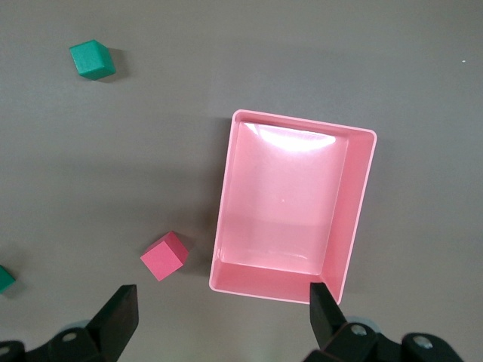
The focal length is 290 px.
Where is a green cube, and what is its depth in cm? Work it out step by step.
Position in the image: (91, 56)
Edge pixels: (76, 66), (109, 54)
Apparent size = sqrt((109 - 76)^2 + (66 - 54)^2) = 35 px
Actual size: about 6.2 cm
Distance = focal length * actual size / apparent size = 290 * 6.2 / 35 = 51.4 cm
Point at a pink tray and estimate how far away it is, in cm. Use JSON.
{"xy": [294, 184], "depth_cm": 58.9}
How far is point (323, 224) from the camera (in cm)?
60.2
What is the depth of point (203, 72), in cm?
55.7
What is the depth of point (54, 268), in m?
0.623
